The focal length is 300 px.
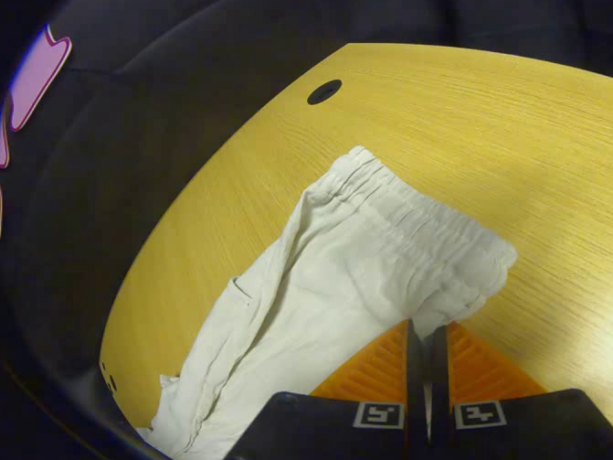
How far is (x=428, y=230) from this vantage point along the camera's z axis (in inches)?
6.03

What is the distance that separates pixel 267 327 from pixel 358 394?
0.126 meters

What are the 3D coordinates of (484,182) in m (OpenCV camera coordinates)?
(0.107, -0.032, 0.151)

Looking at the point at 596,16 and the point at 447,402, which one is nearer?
the point at 447,402

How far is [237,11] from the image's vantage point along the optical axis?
1.079 feet

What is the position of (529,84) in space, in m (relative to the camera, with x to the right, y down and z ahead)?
(0.175, -0.140, 0.162)

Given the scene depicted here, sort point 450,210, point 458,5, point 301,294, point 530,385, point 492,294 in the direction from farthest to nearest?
point 458,5 → point 301,294 → point 450,210 → point 492,294 → point 530,385

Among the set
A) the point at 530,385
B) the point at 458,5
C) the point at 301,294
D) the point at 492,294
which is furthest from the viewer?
the point at 458,5

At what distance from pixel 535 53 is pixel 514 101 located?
362 millimetres

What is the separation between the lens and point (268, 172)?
0.333 meters

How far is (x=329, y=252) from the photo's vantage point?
0.192 m

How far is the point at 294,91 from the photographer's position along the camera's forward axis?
456mm

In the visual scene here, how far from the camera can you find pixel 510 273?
0.118 m

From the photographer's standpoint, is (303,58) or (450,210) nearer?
(450,210)

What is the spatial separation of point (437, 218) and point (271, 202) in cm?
17.4

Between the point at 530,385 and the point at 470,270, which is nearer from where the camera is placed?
the point at 530,385

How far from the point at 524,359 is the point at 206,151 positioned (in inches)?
21.46

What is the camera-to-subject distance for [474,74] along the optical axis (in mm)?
210

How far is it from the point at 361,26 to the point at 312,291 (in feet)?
1.820

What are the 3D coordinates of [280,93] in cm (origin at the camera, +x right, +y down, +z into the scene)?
(-6.6, -27.6, 49.3)

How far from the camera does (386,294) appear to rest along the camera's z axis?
152 millimetres

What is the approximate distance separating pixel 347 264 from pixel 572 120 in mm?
194

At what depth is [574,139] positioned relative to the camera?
4.67 inches
